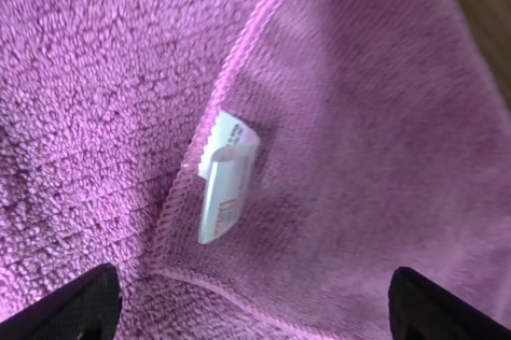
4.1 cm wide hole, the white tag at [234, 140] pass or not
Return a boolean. true
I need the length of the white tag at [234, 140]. 4.2 cm
